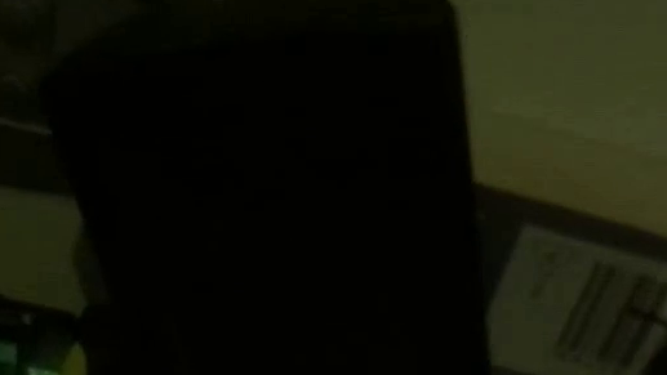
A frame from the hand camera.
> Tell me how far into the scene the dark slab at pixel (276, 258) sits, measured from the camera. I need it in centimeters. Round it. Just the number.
15
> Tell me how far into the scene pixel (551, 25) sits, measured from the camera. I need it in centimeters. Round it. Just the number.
17
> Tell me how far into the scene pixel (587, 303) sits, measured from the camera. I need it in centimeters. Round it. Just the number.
17
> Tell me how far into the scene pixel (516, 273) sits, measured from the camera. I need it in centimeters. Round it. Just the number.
17
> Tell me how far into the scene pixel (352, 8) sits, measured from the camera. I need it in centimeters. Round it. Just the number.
13
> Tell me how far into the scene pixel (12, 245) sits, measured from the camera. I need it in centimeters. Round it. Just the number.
21
